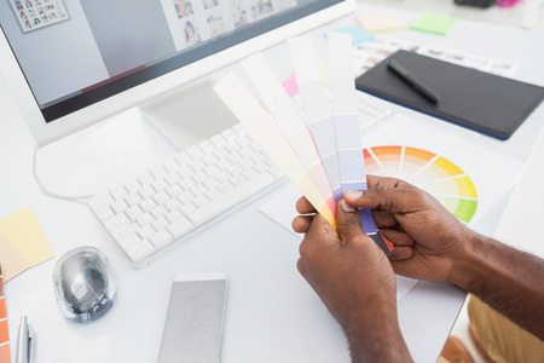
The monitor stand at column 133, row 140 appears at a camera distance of 945 mm.
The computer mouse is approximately 63 mm in width.
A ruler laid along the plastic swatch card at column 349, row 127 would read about 257 mm.
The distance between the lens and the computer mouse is 690 mm.
